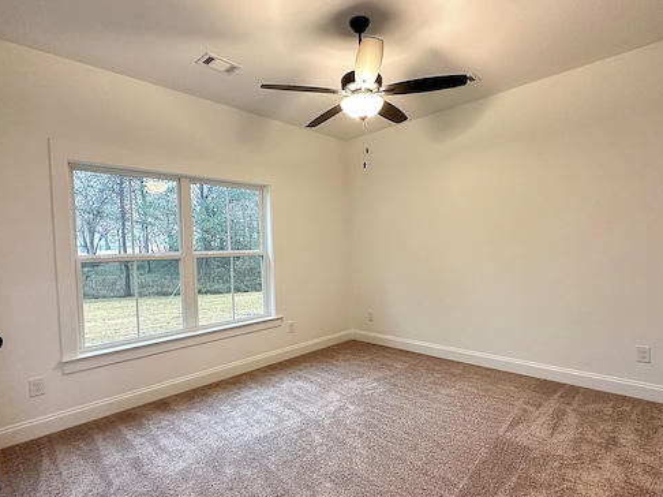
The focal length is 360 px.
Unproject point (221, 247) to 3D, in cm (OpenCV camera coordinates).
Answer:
(-112, 0, 369)

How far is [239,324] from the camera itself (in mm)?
3669

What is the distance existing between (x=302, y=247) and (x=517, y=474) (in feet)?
10.0

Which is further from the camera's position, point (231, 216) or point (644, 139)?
point (231, 216)

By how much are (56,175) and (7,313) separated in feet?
3.29

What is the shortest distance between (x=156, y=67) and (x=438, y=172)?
2850 millimetres

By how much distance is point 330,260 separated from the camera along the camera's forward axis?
4671 mm

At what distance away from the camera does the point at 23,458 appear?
2.23 meters

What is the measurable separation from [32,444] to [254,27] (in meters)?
3.15

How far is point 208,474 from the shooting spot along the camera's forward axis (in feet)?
6.62

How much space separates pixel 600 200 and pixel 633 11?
4.32 ft

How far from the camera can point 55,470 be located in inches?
82.5

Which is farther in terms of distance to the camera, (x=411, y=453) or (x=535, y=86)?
(x=535, y=86)

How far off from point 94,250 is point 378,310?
312 cm

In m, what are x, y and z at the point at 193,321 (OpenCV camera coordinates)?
(-1.31, 0.70, 3.39)

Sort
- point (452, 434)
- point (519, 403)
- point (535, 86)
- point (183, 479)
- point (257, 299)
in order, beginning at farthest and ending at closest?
point (257, 299), point (535, 86), point (519, 403), point (452, 434), point (183, 479)

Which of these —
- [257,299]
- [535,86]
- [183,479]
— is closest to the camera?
[183,479]

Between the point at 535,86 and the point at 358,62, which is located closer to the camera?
the point at 358,62

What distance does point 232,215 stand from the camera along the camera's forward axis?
3804 millimetres

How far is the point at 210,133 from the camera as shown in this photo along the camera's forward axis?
3500mm

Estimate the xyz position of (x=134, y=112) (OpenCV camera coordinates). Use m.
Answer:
(-1.62, -1.11, 3.03)

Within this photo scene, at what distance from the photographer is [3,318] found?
241cm

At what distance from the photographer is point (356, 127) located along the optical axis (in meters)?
4.32
